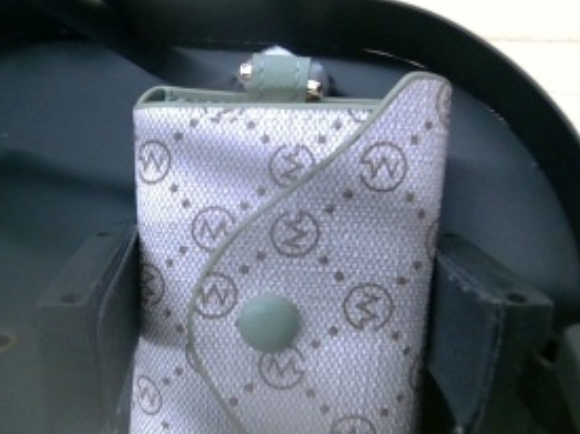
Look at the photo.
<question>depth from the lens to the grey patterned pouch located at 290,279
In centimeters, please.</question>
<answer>8.1 centimeters</answer>
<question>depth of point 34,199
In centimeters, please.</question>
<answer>18.1 centimeters</answer>
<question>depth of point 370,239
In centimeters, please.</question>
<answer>8.0 centimeters</answer>
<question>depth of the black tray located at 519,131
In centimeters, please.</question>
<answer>11.5 centimeters</answer>
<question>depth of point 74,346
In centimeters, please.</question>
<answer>6.3 centimeters</answer>
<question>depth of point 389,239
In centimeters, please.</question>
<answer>8.0 centimeters</answer>
